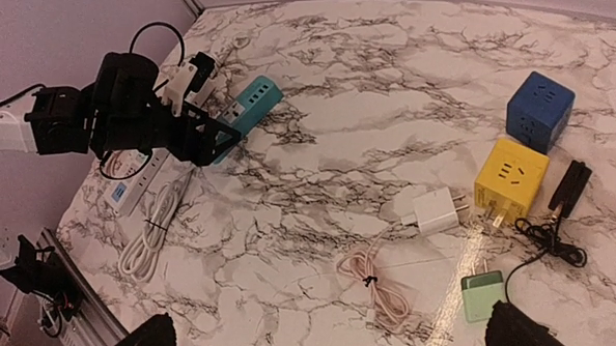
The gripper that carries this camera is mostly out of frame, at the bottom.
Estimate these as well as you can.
Project the fingertip-to-yellow cube @ (511, 175) vector onto the approach axis: how long is it?
Answer: Approximately 0.205 m
Compute the distance from the fingertips to the black adapter.
Answer: Approximately 0.315 m
Straight-line distance, gripper fingertips to the green charger?
Answer: Approximately 0.258 m
Which way should I jog the tool to line it up with the blue cube @ (540, 111), left or right?
Answer: Right
how much further forward from the fingertips to the blue cube @ (540, 111)
Answer: Approximately 0.251 m
Determine the left-right offset of the yellow cube @ (511, 175) from the fingertips.
Answer: Right 0.177 m
